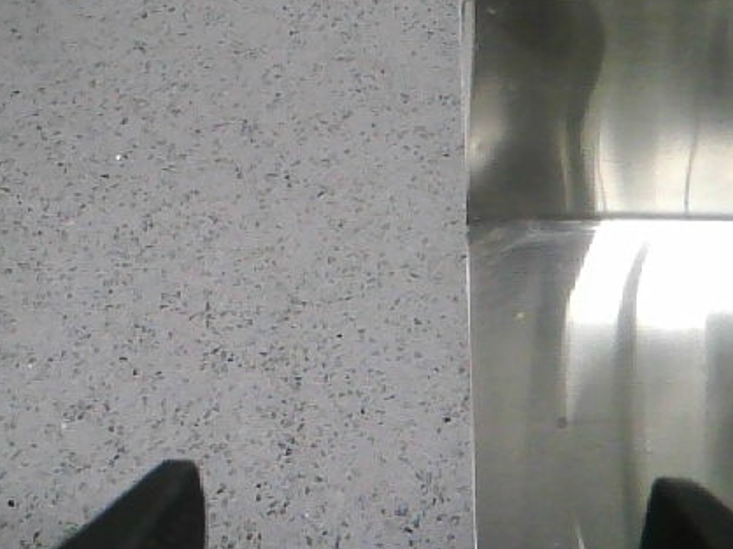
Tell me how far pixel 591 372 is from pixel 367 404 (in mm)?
258

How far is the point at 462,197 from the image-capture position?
33.3 centimetres

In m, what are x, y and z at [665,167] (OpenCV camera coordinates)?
(0.181, -0.065, 0.524)

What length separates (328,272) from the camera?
0.319 metres

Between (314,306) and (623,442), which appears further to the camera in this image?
(623,442)

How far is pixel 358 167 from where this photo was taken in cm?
34.2

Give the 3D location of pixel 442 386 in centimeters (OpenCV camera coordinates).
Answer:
(2.6, 3.8, 29.4)

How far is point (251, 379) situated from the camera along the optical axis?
29.8cm

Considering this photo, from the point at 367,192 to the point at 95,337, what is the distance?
0.114 m

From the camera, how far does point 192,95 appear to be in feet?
1.190

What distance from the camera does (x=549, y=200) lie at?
21.85 inches

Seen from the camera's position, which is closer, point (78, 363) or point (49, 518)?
point (49, 518)

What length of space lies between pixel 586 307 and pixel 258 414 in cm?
29.6

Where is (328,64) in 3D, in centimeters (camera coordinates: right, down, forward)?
(-1.6, -9.0, 37.0)

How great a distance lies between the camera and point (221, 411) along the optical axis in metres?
0.293

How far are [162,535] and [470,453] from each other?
193mm

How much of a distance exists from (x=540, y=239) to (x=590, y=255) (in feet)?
0.106

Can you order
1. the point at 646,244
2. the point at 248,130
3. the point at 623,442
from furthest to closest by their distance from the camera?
the point at 646,244 → the point at 623,442 → the point at 248,130

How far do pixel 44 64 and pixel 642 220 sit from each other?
37.4 cm

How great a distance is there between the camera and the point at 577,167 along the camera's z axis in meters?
0.528

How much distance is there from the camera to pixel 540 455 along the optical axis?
1.617 ft

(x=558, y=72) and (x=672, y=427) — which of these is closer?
(x=558, y=72)

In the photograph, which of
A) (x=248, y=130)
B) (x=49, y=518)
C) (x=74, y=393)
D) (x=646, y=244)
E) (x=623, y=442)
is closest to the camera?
(x=49, y=518)
